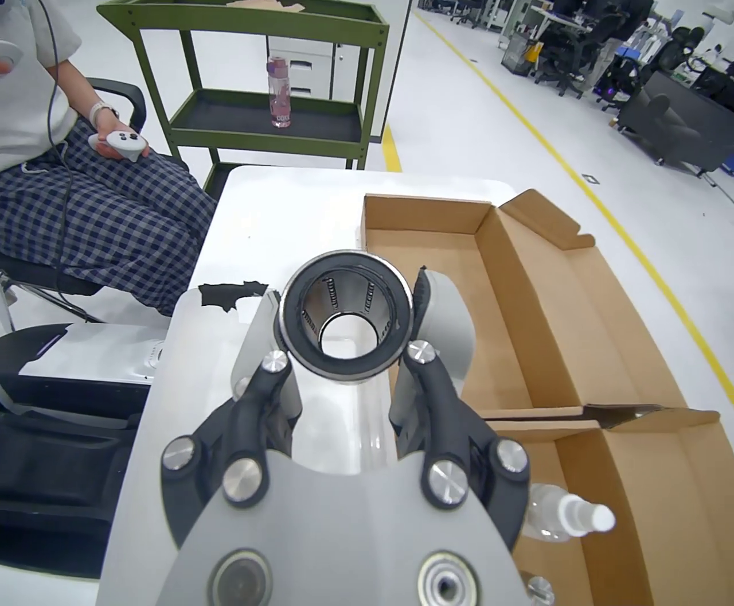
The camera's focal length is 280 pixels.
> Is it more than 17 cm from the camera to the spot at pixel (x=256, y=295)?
yes
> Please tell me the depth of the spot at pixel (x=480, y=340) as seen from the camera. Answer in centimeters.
37.5 cm
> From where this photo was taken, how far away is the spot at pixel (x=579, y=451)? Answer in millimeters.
276 mm
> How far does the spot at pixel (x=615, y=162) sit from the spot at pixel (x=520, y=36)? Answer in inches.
103.5 in
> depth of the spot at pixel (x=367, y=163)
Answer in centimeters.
170.1 cm
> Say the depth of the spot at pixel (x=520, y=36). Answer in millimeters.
3469 mm
